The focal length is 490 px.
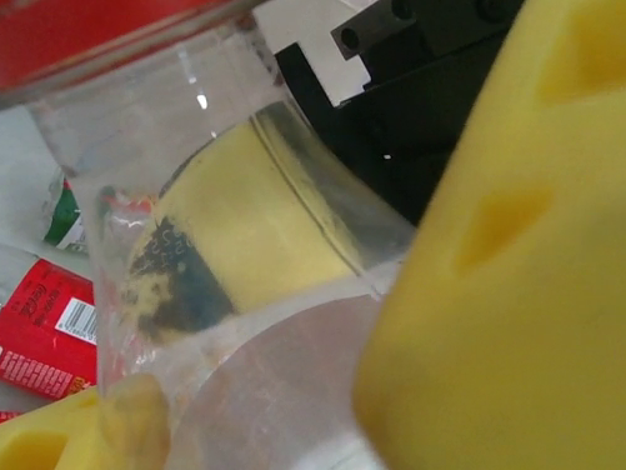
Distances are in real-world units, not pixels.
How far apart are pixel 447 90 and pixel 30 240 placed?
0.34 meters

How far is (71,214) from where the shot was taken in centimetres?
32.5

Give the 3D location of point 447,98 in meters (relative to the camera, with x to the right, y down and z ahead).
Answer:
(0.031, -0.031, 0.111)

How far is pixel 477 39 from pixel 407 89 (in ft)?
0.08

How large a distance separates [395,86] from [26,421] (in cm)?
10.2

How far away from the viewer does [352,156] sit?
0.13 metres

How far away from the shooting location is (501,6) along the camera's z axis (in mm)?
88

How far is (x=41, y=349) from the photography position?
25.5 cm

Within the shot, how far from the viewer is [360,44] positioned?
0.13m

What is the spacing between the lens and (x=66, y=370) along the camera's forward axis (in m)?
0.26

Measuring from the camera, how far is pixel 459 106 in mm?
110

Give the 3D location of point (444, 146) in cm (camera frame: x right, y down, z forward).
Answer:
(3.2, -2.2, 12.0)

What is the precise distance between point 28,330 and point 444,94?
0.24 m

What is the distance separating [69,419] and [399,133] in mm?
97

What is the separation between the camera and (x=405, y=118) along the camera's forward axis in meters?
0.12

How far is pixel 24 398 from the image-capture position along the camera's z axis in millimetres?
289

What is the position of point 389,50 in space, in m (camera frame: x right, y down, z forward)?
(0.020, -0.049, 0.128)
